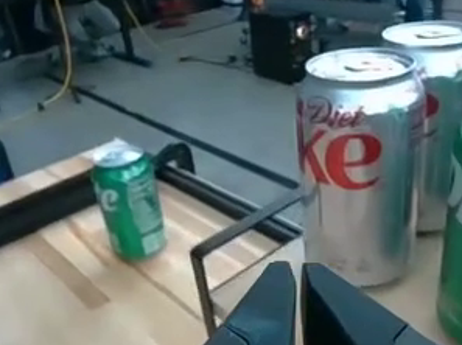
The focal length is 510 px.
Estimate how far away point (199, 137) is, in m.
2.941
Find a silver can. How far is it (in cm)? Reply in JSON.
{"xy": [439, 42], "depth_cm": 27.5}
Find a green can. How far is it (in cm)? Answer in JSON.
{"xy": [125, 181], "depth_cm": 52.9}
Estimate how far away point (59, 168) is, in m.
0.818
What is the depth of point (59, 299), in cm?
54.2
